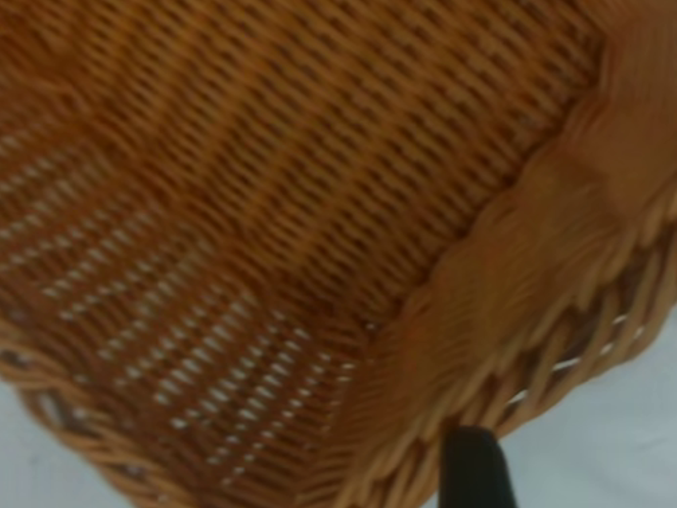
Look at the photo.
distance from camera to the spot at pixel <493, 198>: 24.3 centimeters
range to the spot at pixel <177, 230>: 28.2 centimeters
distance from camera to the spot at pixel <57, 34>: 29.2 centimeters
